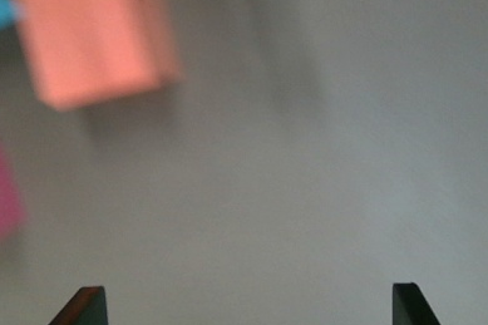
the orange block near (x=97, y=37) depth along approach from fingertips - 0.109 m
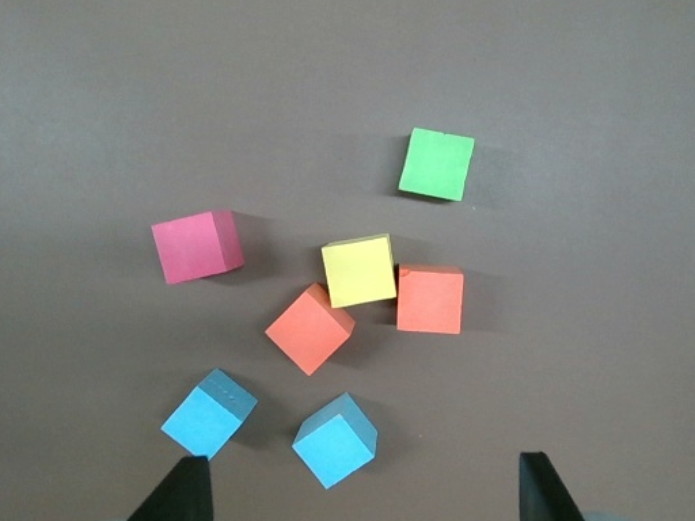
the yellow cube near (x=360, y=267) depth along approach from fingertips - 0.342 m
